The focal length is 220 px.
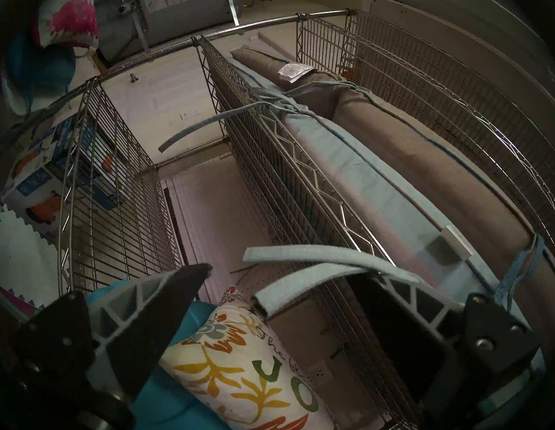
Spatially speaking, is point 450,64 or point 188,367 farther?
point 450,64

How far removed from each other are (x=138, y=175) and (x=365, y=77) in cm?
98.5

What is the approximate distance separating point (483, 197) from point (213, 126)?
117.1cm

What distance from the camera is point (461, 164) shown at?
278mm

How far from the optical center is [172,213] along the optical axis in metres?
0.993

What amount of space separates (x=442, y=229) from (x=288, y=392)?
0.252 m

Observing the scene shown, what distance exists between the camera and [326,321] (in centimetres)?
66.5

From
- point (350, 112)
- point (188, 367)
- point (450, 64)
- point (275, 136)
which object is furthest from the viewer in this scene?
point (450, 64)

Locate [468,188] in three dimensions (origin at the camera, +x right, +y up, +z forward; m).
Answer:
(0.263, 0.035, 0.257)

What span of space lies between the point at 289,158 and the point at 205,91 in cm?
134.4

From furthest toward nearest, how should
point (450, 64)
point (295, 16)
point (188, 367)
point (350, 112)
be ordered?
1. point (295, 16)
2. point (450, 64)
3. point (350, 112)
4. point (188, 367)

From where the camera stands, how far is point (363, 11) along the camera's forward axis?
2.193ft

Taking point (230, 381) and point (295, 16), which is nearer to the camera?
point (230, 381)

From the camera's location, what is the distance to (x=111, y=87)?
150.6 cm

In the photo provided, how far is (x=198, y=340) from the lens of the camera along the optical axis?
8.78 inches

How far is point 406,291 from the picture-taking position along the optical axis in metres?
0.075

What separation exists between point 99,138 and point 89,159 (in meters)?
0.108

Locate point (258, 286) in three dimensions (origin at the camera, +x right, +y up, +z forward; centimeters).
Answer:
(-7.2, -26.4, 78.7)

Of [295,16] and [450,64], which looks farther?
[295,16]

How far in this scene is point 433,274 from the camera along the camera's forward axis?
21.0 cm

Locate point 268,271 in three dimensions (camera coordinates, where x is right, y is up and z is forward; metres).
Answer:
(-0.033, -0.214, 0.811)

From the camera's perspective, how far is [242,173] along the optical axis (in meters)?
1.066

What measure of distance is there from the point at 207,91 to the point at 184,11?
1.122m
